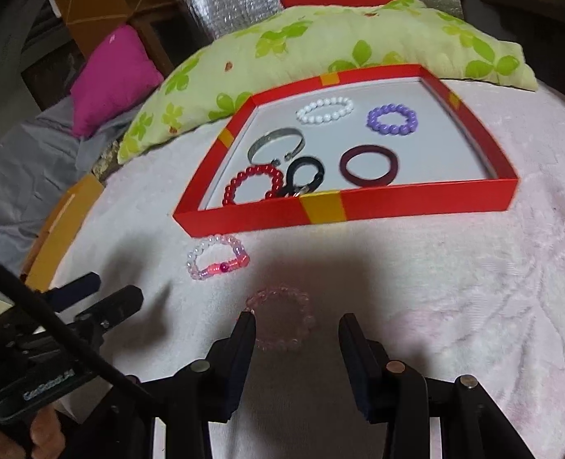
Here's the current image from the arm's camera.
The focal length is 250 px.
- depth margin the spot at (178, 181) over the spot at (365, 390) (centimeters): 25.1
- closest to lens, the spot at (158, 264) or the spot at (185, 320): spot at (185, 320)
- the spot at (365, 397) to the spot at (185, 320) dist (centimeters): 14.4
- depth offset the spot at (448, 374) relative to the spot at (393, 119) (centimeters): -13.8
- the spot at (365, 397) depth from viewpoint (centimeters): 6.4
